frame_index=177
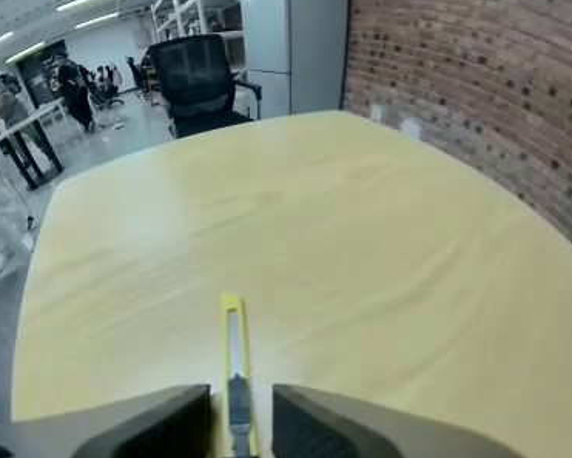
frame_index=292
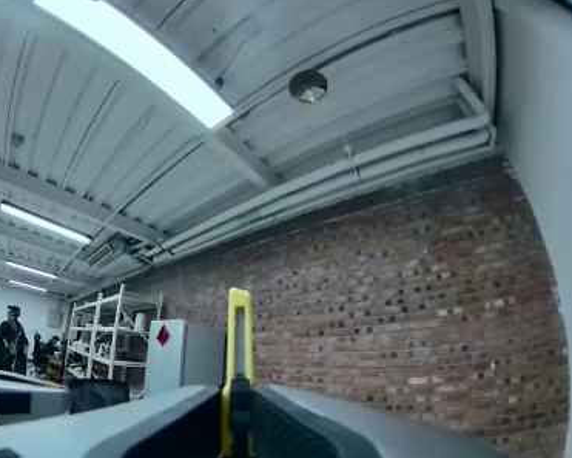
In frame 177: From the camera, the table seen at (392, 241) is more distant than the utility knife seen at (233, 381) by 97 millimetres.
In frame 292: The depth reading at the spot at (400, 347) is 1332 millimetres.
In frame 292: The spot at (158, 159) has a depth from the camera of 1855 millimetres.
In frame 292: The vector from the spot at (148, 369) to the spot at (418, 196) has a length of 2567 millimetres.
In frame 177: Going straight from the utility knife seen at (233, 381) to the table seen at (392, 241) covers 161 millimetres.
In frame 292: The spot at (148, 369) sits 1506 millimetres from the camera.
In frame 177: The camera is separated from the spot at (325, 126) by 418 millimetres.
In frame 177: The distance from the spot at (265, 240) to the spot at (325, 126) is 316 millimetres.
